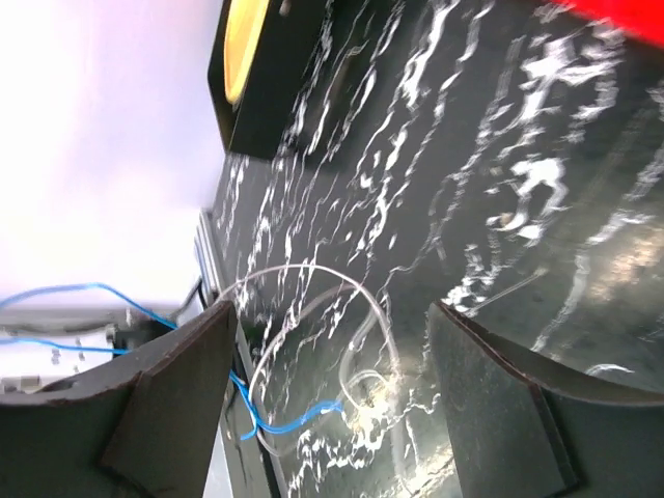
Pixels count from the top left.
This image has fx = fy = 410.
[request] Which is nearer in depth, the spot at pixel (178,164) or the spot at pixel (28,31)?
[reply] The spot at pixel (28,31) is nearer the lens.
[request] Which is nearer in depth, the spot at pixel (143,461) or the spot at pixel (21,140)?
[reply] The spot at pixel (143,461) is nearer the lens.
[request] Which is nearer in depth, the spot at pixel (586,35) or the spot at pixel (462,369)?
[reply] The spot at pixel (462,369) is nearer the lens.
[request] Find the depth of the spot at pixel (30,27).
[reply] Its depth is about 545 mm.
